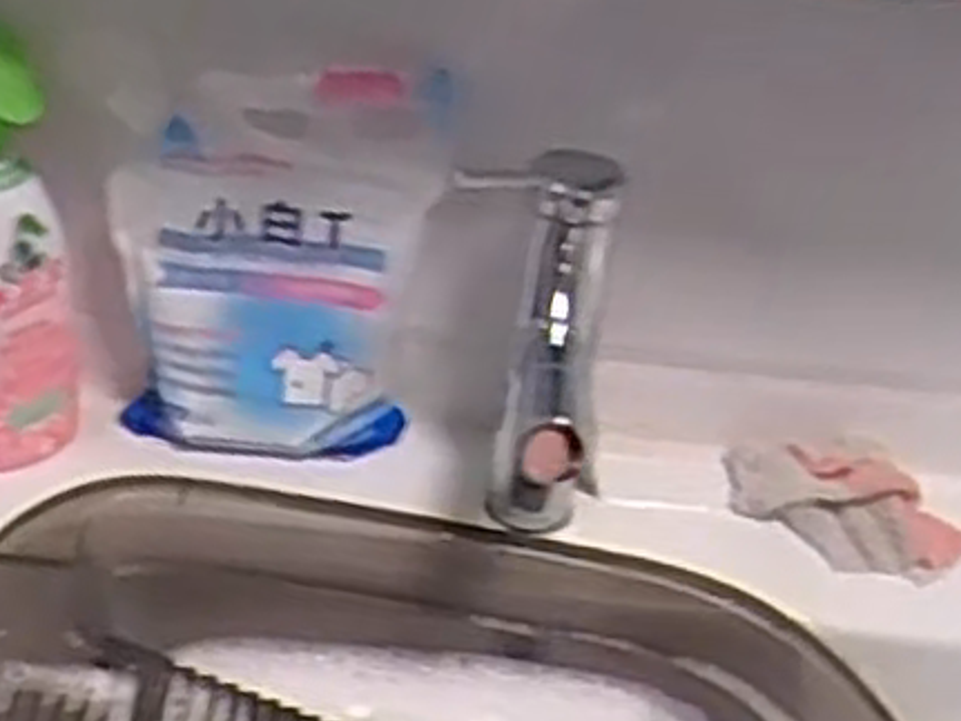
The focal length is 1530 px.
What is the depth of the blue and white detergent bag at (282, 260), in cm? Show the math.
Edge pixels: (279, 75), (279, 457)
Actual span ≈ 19.2 cm
Span in the image = 457 − 75 = 382 px
Depth = focal length × actual span / span in the image = 1530 × 19.2 / 382 = 76.9 cm
